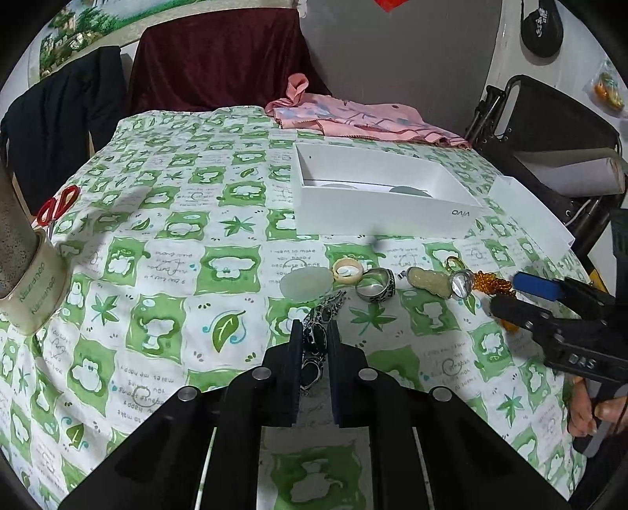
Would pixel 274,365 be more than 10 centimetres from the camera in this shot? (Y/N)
N.
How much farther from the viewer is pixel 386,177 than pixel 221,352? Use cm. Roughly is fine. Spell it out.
Fourteen centimetres.
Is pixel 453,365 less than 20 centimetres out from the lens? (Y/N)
Y.
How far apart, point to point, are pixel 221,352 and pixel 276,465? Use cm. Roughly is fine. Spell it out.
Seven centimetres.
